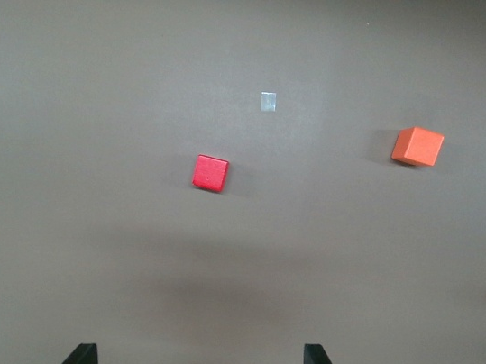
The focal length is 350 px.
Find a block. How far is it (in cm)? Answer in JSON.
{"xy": [417, 144], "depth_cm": 52.9}
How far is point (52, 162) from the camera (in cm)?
60.5
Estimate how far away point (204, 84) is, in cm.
57.4
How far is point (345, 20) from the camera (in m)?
0.550
